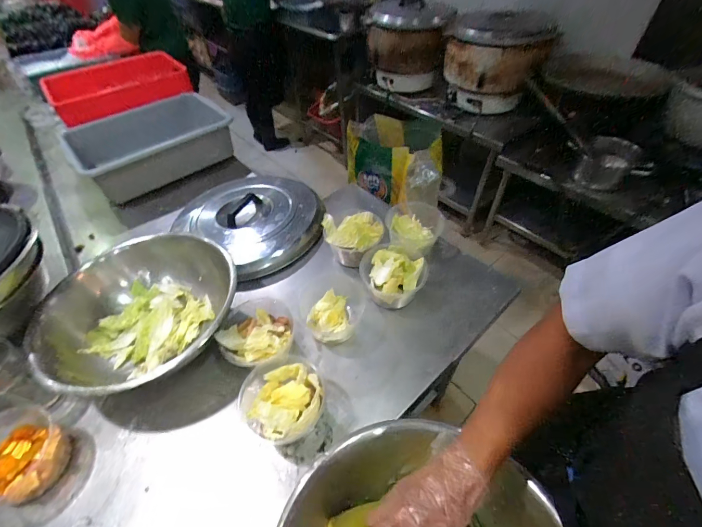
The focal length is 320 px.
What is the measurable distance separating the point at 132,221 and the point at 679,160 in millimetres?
1923

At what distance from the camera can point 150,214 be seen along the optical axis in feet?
3.464

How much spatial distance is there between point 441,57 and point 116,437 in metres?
1.976

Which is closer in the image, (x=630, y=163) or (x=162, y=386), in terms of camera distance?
(x=162, y=386)

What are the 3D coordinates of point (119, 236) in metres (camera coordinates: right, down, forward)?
(-0.686, -0.079, 0.961)

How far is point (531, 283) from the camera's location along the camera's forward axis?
5.530 ft

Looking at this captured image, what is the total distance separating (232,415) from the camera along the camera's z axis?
0.622 m

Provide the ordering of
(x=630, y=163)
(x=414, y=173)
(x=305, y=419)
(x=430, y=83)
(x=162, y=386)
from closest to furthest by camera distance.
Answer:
(x=305, y=419)
(x=162, y=386)
(x=414, y=173)
(x=630, y=163)
(x=430, y=83)

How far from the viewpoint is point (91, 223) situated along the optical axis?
1013mm

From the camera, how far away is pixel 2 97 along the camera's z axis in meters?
1.383

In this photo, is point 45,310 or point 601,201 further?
point 601,201

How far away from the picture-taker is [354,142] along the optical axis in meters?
0.968

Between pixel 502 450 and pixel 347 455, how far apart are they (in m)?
0.232

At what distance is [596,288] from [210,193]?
966 millimetres

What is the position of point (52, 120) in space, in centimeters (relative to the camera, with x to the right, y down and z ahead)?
(-122.0, -58.3, 132.1)

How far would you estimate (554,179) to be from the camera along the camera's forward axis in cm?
135.1

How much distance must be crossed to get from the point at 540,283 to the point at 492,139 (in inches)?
30.30

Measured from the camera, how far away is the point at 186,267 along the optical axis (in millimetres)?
741

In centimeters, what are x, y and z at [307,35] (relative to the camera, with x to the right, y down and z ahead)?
(-25.8, -136.6, 193.8)

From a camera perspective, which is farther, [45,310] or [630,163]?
[630,163]

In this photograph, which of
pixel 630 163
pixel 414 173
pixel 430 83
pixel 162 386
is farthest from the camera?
pixel 430 83

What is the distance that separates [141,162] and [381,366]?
891 millimetres

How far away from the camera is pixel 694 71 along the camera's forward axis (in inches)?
42.46
